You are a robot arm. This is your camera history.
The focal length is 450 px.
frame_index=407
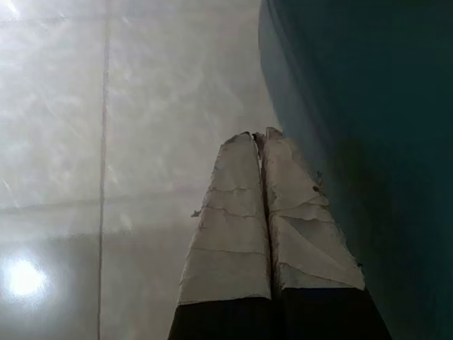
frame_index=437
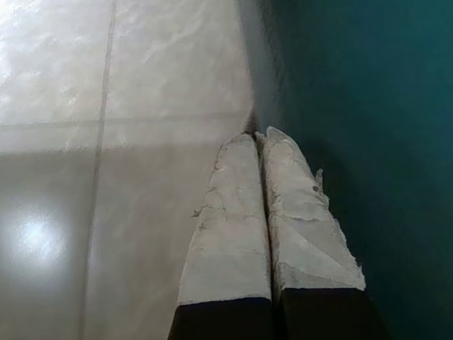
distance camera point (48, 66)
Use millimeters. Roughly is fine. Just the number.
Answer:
1054
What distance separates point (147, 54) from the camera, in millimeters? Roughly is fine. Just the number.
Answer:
1081
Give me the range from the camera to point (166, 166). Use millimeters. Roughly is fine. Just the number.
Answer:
888
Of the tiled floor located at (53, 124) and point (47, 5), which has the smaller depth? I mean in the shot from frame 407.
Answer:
tiled floor located at (53, 124)
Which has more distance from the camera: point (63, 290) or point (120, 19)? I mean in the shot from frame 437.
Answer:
point (120, 19)
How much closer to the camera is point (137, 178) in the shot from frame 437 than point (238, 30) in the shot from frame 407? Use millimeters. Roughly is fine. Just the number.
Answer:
316
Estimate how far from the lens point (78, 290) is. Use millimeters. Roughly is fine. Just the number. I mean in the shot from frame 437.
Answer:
737
